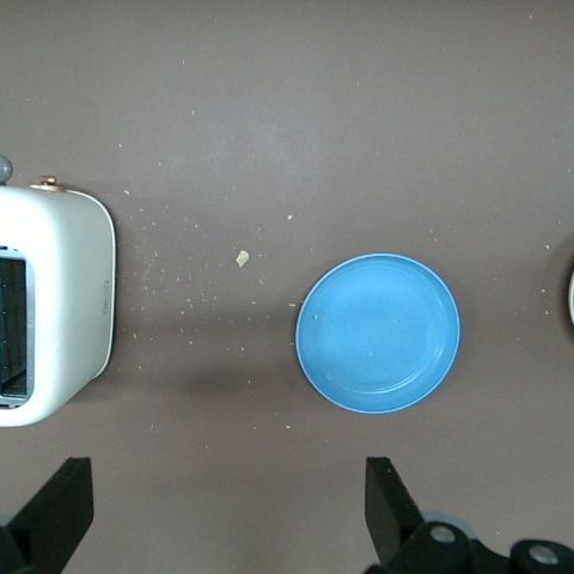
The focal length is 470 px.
[request] If the toaster gets towed away from the middle of the image, which side goes last, left or right?
[reply] right
[request] Of left or right, which half of the picture lacks the blue plate at 379,323?
[reply] left
[request] Would turning the camera right swing it away from or toward the blue plate at 379,323?
[reply] toward
